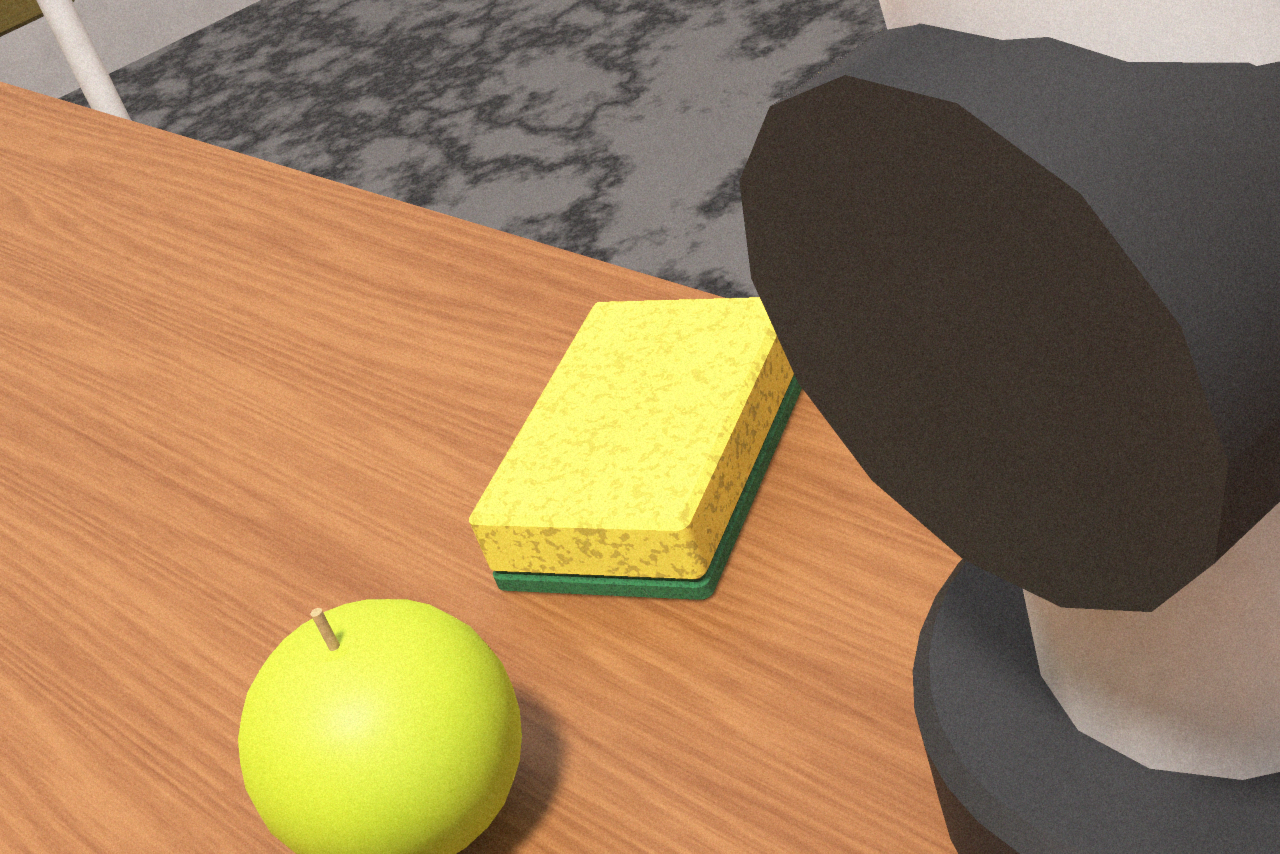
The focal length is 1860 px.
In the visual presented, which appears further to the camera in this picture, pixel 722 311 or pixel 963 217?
pixel 722 311

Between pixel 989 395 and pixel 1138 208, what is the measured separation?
4.7 centimetres

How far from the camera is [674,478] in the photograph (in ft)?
1.480

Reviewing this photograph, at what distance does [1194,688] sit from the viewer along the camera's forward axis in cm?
31.5

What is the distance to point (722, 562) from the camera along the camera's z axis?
1.500 feet

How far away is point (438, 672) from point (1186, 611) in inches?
6.11

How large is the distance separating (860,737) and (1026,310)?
17.1cm

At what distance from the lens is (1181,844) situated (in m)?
0.318

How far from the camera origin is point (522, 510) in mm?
458

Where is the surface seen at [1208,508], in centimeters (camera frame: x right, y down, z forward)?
(7.6, 1.1, 25.0)

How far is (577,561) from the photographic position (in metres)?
0.458

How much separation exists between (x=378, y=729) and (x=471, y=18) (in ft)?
9.284

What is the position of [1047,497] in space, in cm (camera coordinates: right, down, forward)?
(6.1, 1.1, 27.8)

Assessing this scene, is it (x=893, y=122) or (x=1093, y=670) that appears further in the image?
(x=1093, y=670)

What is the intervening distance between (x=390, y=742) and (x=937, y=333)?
158 millimetres

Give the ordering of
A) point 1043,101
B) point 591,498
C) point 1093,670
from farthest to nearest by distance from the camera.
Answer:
1. point 591,498
2. point 1093,670
3. point 1043,101

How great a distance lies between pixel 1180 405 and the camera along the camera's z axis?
0.242 meters

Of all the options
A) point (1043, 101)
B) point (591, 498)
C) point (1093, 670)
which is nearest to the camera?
point (1043, 101)

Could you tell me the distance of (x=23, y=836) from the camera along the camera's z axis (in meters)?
0.454

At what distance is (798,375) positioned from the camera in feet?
1.033

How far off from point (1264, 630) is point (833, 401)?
0.260 feet

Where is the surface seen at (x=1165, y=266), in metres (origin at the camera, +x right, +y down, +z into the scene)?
(0.066, -0.020, 0.234)
